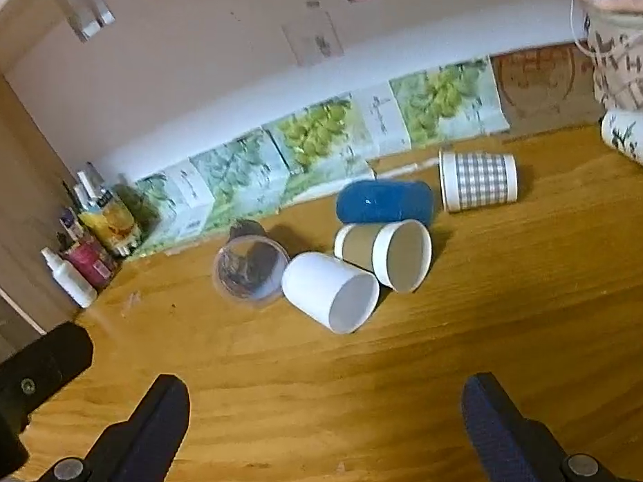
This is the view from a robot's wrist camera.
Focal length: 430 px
Operator: Can you tell me if the checked cup located at 478,182 is right or left of the white cup located at 330,292 in this shot?
Robot: Right
Operator: the move from the blue cup located at 384,200 to the checked cup located at 478,182 in camera left/right, up/down, forward/back?
Robot: 3.8 inches right, 0.7 inches up and 1.1 inches back
Operator: To be placed on the blue cup located at 384,200, does the white cup located at 330,292 have to go down or up in the frame?
Robot: Up
Operator: What camera-frame translation would place the white cup located at 330,292 exactly where the brown paper cup located at 385,254 is (left/right, up/down, forward/back)?
Robot: 2.0 inches right, 1.3 inches up and 0.3 inches forward
Operator: Is the white cup located at 330,292 wider than 1.7 inches across?
Robot: Yes
